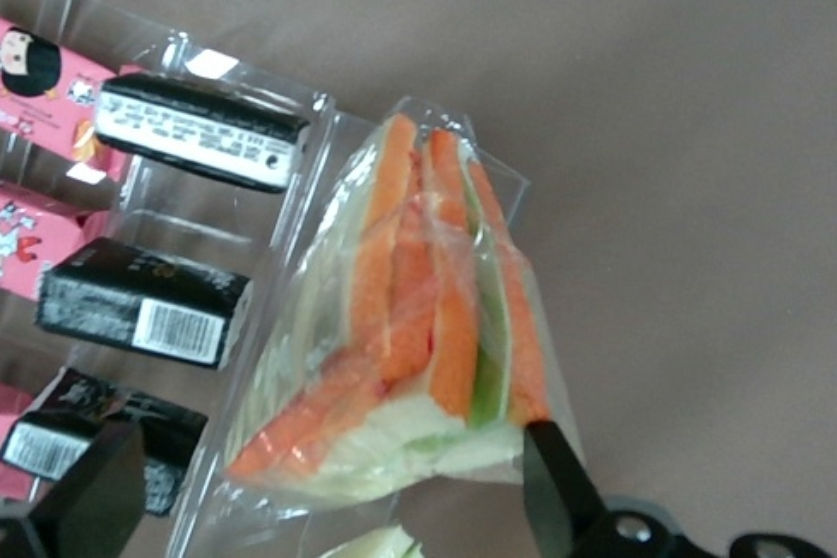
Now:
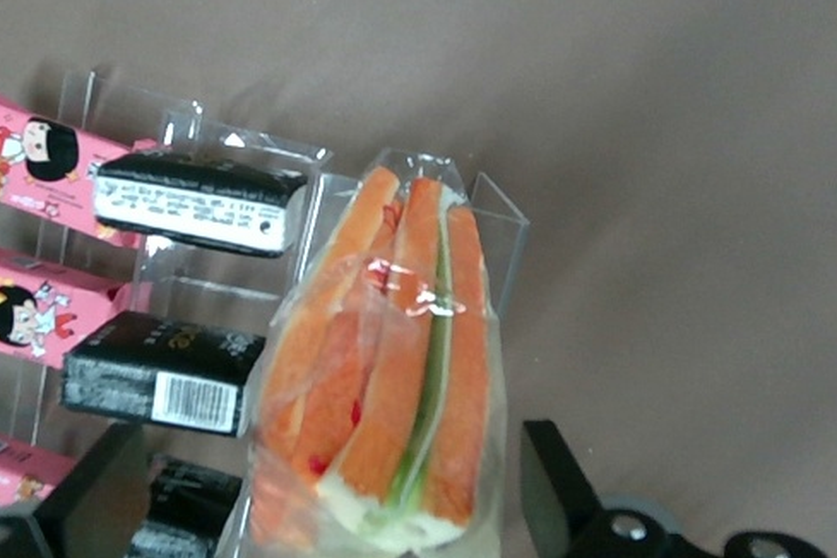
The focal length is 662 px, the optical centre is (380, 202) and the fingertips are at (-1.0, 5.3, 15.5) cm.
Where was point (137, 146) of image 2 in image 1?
[125, 70]
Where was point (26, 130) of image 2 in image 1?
[5, 40]
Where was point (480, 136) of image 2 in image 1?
[466, 100]
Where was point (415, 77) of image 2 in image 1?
[407, 36]
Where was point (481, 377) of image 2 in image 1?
[529, 315]
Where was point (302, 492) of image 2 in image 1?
[346, 415]
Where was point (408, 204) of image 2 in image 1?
[429, 153]
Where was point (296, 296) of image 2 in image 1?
[338, 228]
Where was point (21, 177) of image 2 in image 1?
out of view
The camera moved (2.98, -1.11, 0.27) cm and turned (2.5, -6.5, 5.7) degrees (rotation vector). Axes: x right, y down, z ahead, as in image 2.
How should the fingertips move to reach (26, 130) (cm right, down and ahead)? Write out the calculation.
In image 1: (5, 40)
Lens distortion: small
With the camera's turn undone = (5, 40) rotated by (-2.5, 6.5, -5.7) degrees = (89, 110)
Parallax in x = 89 - 26 = 63 px
Pixels from centre = 89 - 380 = -291 px
Depth = (focal length · move right - pixels from centre · move ahead) / parallax = (662 · 2.98 - (-291) · 0.27) / 63 = (1972.76 - (-78.57)) / 63 = 2051.33 / 63 = 32.6 cm
Right of the camera ≈ -17.7 cm
Down from the camera ≈ -3.6 cm
From the fingertips = (right, down, depth) - fingertips = (-17.7, -3.6, 32.6) - (-1.0, 5.3, 15.5) = (-16.7, -8.9, 17.1) cm
Would closing now pinch that exact spot? no
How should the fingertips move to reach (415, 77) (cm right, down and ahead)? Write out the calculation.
In image 1: (407, 36)
Lens distortion: small
With the camera's turn undone = (407, 36) rotated by (-2.5, 6.5, -5.7) degrees = (467, 59)
Parallax in x = 467 - 415 = 52 px
Pixels from centre = 467 - 380 = 87 px
Depth = (focal length · move right - pixels from centre · move ahead) / parallax = (662 · 2.98 - 87 · 0.27) / 52 = (1972.76 - 23.49) / 52 = 1949.27 / 52 = 37.5 cm
Right of the camera = (x - centre x) · depth / focal length = (415 - 380) · 37.5 / 662 = 2.0 cm
Down from the camera = (y - centre y) · depth / focal length = (77 - 202) · 37.5 / 662 = -7.1 cm
From the fingertips = (right, down, depth) - fingertips = (2.0, -7.1, 37.5) - (-1.0, 5.3, 15.5) = (3.0, -12.4, 22.0) cm
Would closing now pinch that exact spot? no
